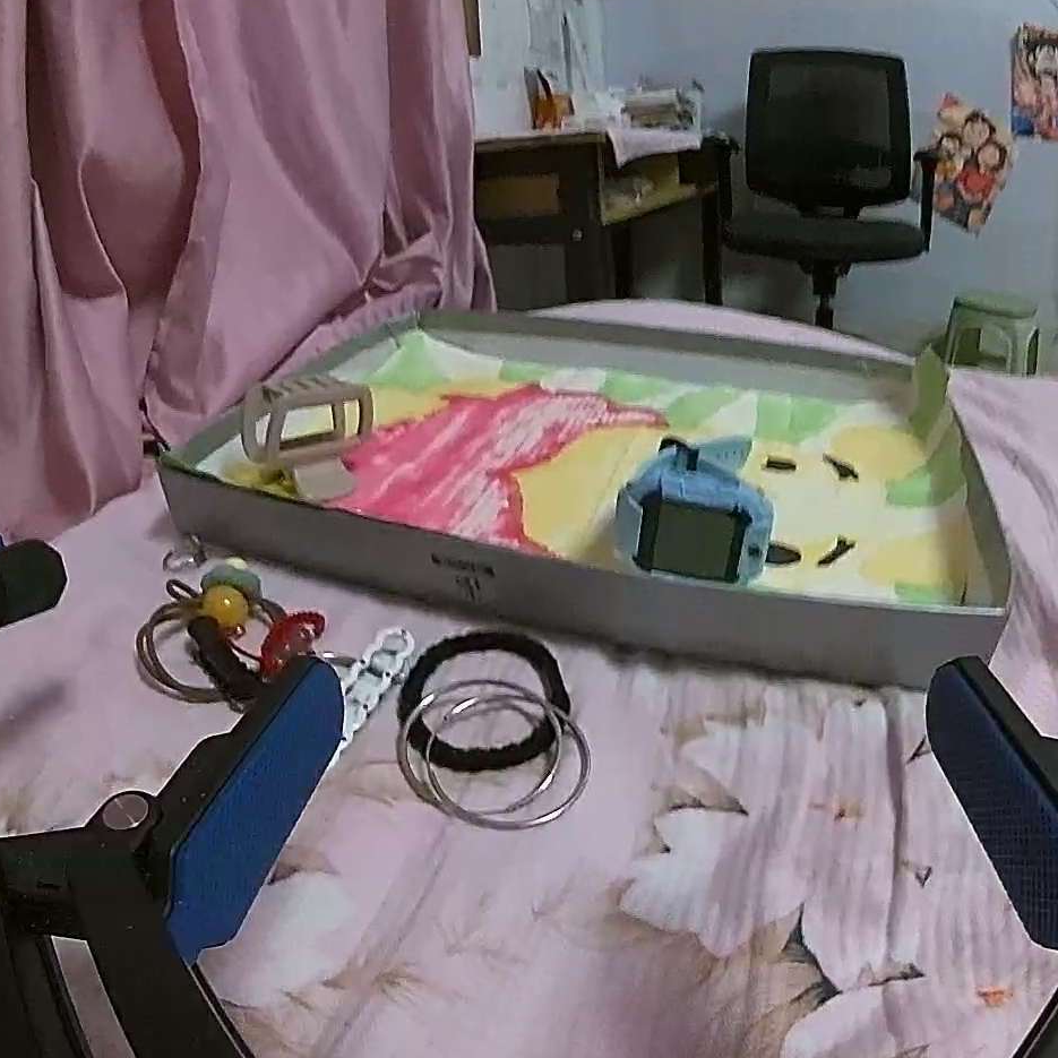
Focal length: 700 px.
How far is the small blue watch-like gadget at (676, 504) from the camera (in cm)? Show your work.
Real size: about 5.4 cm
Edge pixels: (617, 498), (773, 515)
Size in the image = sqrt((773 - 617)^2 + (515 - 498)^2) = 157 px
Distance from the camera = focal length * real size / size in the image = 700 * 5.4 / 157 = 24.1 cm
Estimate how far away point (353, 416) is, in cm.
37.7
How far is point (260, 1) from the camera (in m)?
0.645
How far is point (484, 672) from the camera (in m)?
0.209
